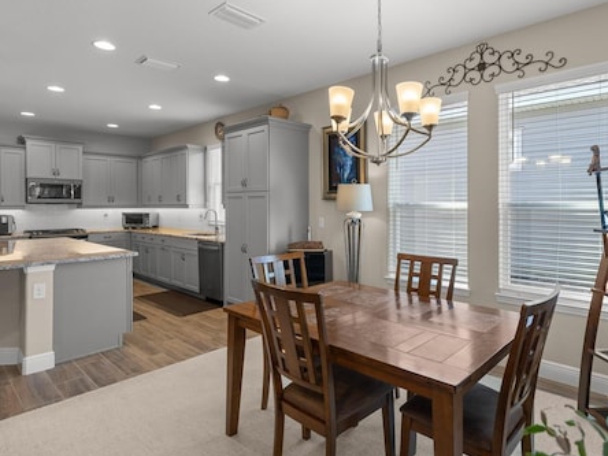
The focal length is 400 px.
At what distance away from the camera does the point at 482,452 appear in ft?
5.12

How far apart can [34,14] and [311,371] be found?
10.4 ft

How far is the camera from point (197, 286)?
230 inches

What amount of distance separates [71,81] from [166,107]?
129 cm

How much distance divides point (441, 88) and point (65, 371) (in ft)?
12.9

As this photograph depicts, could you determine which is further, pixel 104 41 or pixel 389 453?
pixel 104 41

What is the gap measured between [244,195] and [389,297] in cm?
283

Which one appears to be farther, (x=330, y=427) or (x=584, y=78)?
(x=584, y=78)

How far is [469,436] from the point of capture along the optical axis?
1601 millimetres

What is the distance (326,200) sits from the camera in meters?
4.63

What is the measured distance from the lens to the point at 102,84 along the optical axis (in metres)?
4.72

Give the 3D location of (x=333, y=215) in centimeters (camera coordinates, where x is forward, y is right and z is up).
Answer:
(455, 35, 15)

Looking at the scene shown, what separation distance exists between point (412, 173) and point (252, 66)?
75.2 inches

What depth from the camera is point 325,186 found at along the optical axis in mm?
4584

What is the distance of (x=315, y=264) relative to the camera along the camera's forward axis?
4.43 m

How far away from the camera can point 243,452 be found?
230 cm

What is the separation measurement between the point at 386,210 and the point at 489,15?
1938mm

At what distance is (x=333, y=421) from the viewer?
1.76 meters

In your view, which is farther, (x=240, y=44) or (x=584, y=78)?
(x=240, y=44)

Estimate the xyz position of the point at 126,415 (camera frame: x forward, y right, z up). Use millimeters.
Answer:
(2765, -1105, -1184)

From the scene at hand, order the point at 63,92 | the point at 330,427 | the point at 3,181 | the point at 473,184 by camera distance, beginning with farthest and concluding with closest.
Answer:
1. the point at 3,181
2. the point at 63,92
3. the point at 473,184
4. the point at 330,427

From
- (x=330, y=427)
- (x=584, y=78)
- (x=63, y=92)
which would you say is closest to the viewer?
(x=330, y=427)

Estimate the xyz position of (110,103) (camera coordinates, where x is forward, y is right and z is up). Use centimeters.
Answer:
(557, -254, 167)
